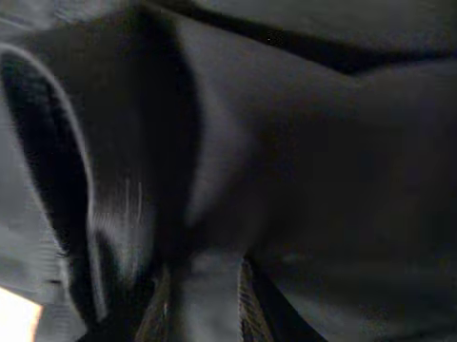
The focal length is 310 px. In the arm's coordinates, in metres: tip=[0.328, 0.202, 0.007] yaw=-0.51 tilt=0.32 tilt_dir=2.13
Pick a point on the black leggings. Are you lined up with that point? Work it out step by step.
Black leggings: at (188, 142)
Spot straight below the gripper: (211, 265)
Offset right in the image ≈ -0.007 m
Offset up in the image ≈ 0.042 m
Image right, in the arm's axes = (cos(yaw), sin(yaw)) = (cos(-0.51), sin(-0.51)) = (0.873, -0.488)
Image up, in the arm's axes = (-sin(yaw), cos(yaw)) = (0.488, 0.873)
Move = offset right · image right + offset up · image up = -0.007 · (0.873, -0.488) + 0.042 · (0.488, 0.873) = (0.014, 0.040) m
New position = tip + move = (0.328, 0.202) + (0.014, 0.040) = (0.342, 0.242) m
Length of the move = √(0.014² + 0.040²) = 0.042 m
Lined up (within 0.02 m)? 0.042 ≥ 0.02, so no
